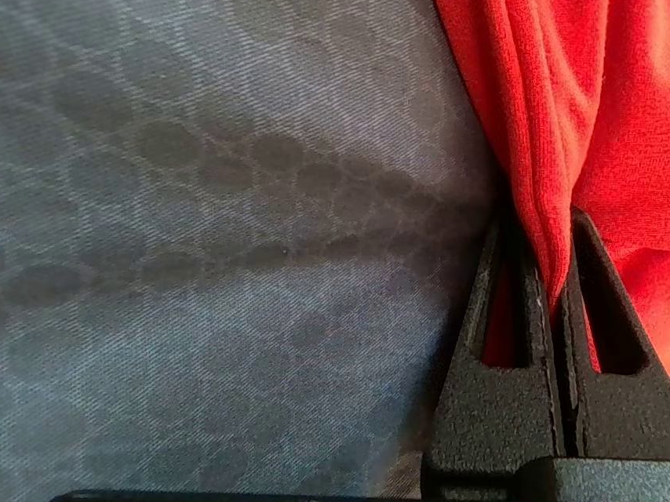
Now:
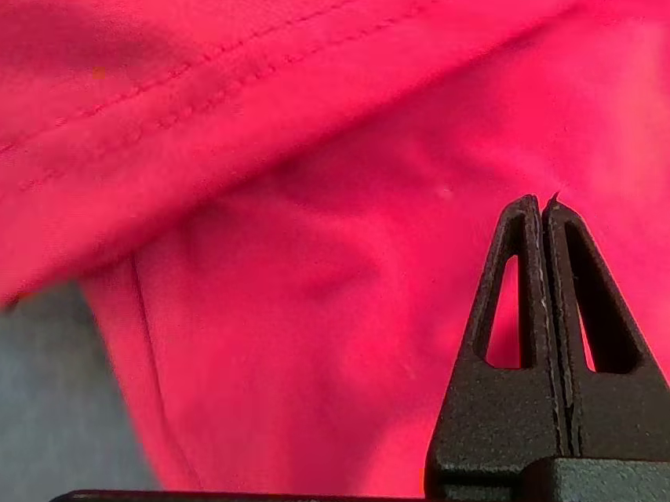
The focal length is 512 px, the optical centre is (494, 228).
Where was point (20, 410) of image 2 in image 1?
out of view
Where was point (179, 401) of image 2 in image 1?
out of view
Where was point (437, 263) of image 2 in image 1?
out of view
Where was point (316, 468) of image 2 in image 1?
out of view
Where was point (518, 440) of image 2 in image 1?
on the gripper
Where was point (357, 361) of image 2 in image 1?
out of view
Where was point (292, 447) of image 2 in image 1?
out of view
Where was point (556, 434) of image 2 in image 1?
on the gripper
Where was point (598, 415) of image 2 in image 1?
on the gripper
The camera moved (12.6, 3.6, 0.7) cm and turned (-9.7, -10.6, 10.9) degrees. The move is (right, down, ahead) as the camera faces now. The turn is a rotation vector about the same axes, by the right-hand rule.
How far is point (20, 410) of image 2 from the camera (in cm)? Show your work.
Match in image 1: out of view, so can't triangulate
Depth ≈ 9.9 cm
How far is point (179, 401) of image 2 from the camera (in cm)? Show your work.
Match in image 1: out of view, so can't triangulate
Depth ≈ 10.9 cm
